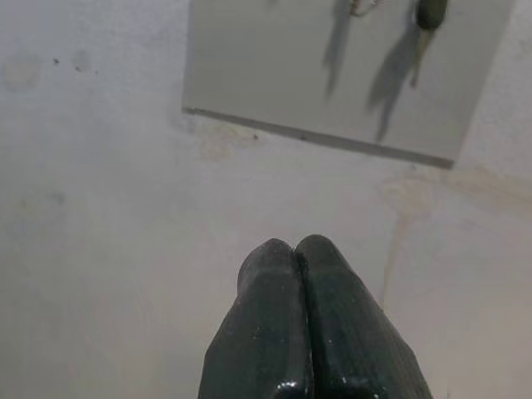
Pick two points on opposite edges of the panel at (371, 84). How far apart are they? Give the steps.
Actual size ~ 30.5 cm
Edges: (184, 84), (484, 84)
Apparent size = 484 - 184 = 300 px
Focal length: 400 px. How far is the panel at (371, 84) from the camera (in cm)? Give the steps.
Distance from the camera = focal length * actual size / apparent size = 400 * 30.5 / 300 = 40.7 cm
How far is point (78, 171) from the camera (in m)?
0.56
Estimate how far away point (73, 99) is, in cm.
52.3
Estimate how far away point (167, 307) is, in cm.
59.6
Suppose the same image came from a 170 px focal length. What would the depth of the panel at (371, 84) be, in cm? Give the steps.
Distance from the camera = focal length * actual size / apparent size = 170 * 30.5 / 300 = 17.3 cm
